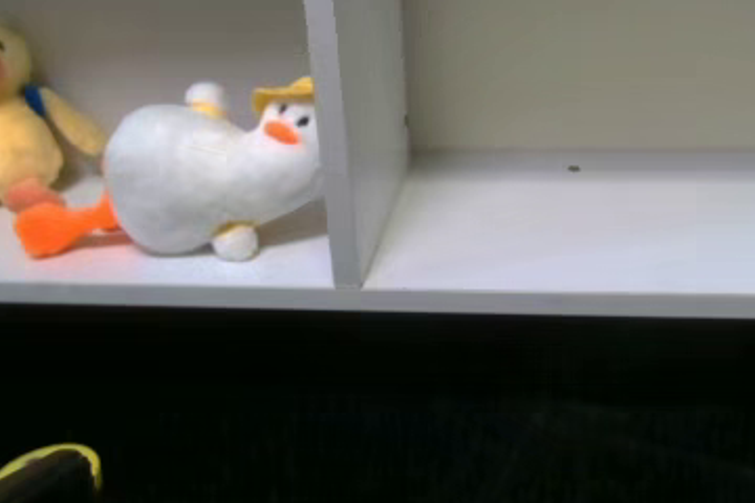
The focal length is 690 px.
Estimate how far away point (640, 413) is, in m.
0.368
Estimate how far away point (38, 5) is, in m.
0.445
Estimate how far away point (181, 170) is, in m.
0.331
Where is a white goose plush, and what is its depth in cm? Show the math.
Position in the image: (206, 179)
Edges: (162, 105), (170, 252)
Span in pixels = √((170 − 162)² + (252 − 105)²) = 147 px
Physical span ≈ 7.4 cm
Depth = focal length × physical span / span in pixels = 690 × 7.4 / 147 = 34.7 cm
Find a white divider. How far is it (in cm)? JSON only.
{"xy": [374, 147], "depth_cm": 35.3}
